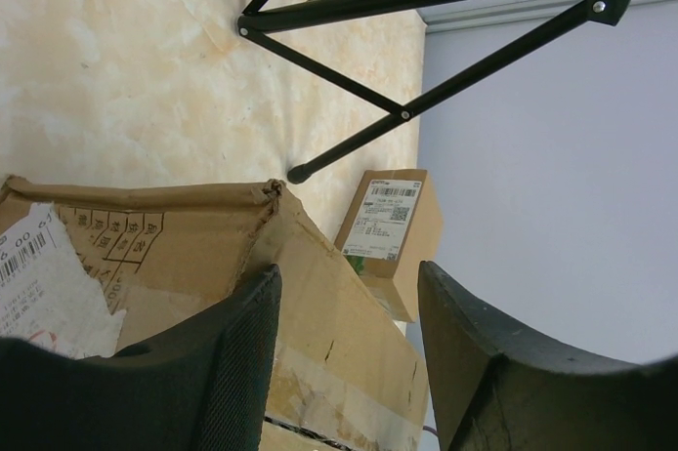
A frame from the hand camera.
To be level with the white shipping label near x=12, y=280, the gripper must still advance 1.3 cm.
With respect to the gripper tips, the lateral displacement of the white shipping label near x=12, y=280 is 14.5 cm to the left.
